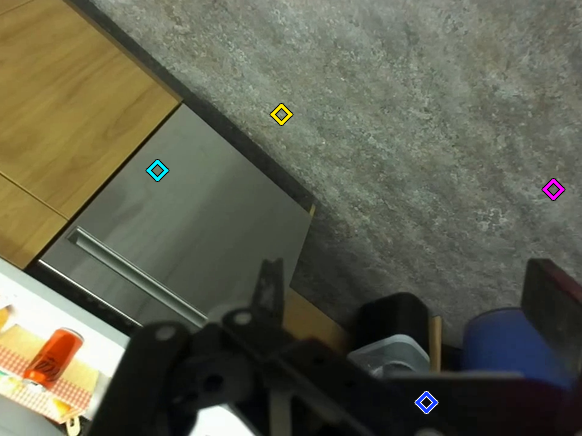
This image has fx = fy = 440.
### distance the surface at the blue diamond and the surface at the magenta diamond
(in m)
The straight-line distance between the surface at the blue diamond and the surface at the magenta diamond is 1.62 m.

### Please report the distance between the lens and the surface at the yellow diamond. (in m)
The distance from the camera to the surface at the yellow diamond is 1.56 m.

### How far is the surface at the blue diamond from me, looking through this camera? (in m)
From where the picture was taken, the surface at the blue diamond is about 0.08 m away.

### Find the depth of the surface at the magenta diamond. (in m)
From where the picture was taken, the surface at the magenta diamond is about 1.45 m away.

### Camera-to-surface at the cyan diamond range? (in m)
The surface at the cyan diamond appears at a camera distance of 1.31 m.

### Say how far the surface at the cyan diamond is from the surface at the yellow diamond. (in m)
Going straight from the surface at the cyan diamond to the surface at the yellow diamond covers 0.49 m.

